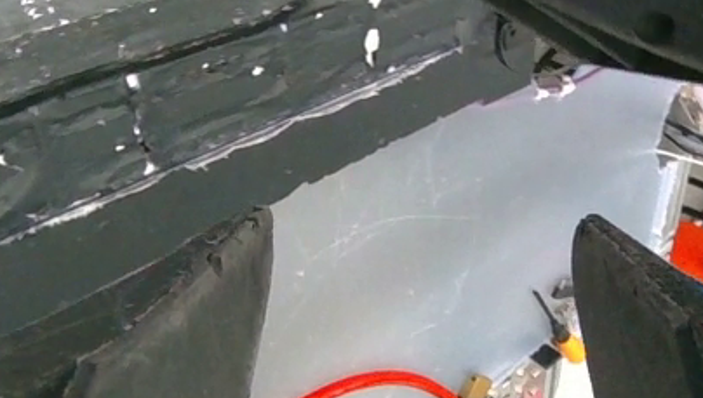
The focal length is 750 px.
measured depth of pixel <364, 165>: 0.55 meters
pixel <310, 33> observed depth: 0.47 meters
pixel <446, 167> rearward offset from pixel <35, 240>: 0.21 meters
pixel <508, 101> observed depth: 0.64 meters
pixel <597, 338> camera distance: 0.12 meters
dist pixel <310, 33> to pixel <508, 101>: 0.23 meters
